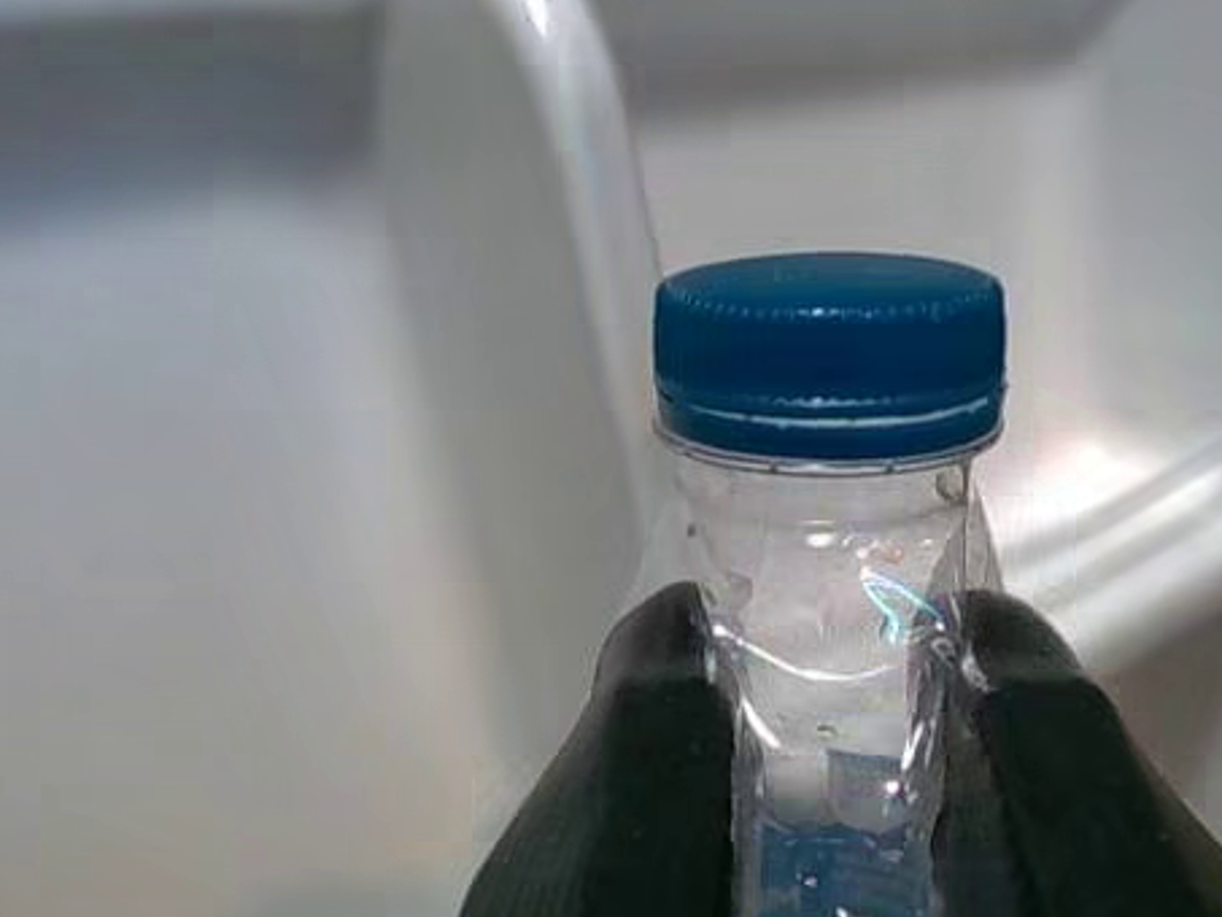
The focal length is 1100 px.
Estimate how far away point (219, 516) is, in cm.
16.1
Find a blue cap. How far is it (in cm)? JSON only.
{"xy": [829, 354], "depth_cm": 7.9}
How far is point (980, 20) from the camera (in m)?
0.226
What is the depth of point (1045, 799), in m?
0.068
